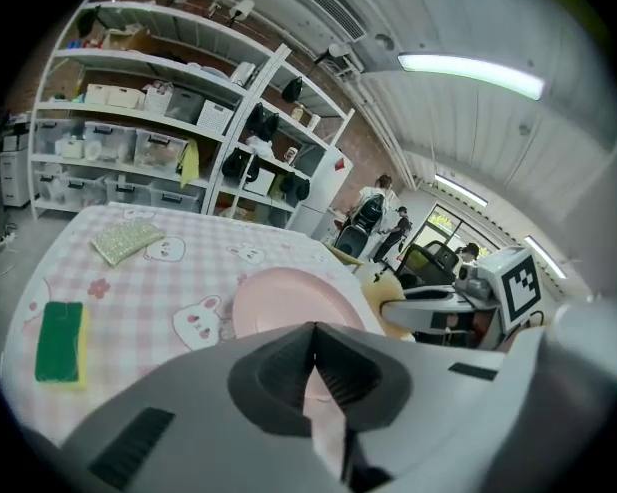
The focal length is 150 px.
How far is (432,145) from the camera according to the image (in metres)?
1.820

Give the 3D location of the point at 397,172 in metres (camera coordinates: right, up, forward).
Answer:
(2.454, 2.056, 3.563)

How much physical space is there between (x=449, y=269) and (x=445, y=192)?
4094 mm

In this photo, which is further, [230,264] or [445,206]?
[445,206]

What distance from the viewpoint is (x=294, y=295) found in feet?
0.967

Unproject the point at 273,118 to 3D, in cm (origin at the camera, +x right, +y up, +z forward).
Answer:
(-30.0, 109.1, 104.0)

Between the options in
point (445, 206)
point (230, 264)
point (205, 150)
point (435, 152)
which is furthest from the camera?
point (445, 206)

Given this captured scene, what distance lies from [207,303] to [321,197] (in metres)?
1.971

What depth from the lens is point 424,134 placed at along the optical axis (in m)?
1.939

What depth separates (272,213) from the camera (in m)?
2.189

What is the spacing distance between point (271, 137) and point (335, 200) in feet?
6.807

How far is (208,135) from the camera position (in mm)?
904

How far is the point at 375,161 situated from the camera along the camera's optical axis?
2.918 meters

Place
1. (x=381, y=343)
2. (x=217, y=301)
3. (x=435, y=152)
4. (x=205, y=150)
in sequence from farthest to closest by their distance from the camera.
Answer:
(x=435, y=152)
(x=205, y=150)
(x=217, y=301)
(x=381, y=343)

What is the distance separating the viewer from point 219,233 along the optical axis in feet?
1.154

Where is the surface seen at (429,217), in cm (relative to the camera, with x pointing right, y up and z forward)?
(352.8, 85.4, 365.8)

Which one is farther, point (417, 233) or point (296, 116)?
point (417, 233)

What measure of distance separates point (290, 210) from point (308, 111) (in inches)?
54.62

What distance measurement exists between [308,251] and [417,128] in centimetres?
320.8

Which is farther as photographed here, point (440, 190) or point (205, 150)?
point (440, 190)

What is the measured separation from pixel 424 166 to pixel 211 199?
4452mm

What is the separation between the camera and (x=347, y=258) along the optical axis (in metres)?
1.047

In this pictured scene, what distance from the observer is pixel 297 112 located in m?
1.187
